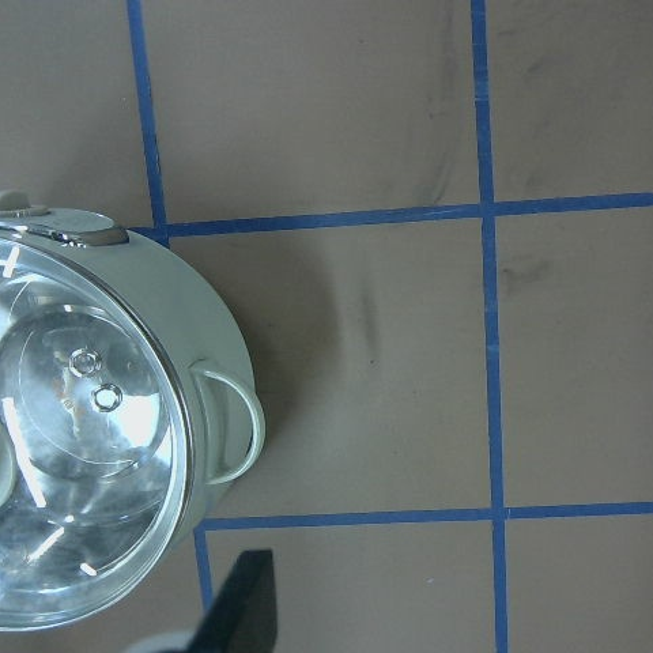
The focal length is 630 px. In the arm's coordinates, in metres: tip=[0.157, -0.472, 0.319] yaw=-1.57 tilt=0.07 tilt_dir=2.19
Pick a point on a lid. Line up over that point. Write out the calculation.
Lid: pixel (80, 421)
Going straight down, the gripper lands at: (455, 346)
Error right in the image ≈ -0.263 m
Error up in the image ≈ -0.042 m
Image right, in the arm's axes = (cos(yaw), sin(yaw)) = (cos(-1.57), sin(-1.57)) = (0.001, -1.000)
Image up, in the arm's axes = (-sin(yaw), cos(yaw)) = (1.000, 0.001)
Move = error right × image right + error up × image up = -0.263 × (0.001, -1.000) + (-0.042) × (1.000, 0.001) = (-0.042, 0.263) m
Target = tip + move = (0.157, -0.472) + (-0.042, 0.263) = (0.115, -0.209) m
Distance to move = √((-0.042)² + 0.263²) = 0.266 m
Lined up before moving (within 0.02 m)? 0.266 ≥ 0.02, so no
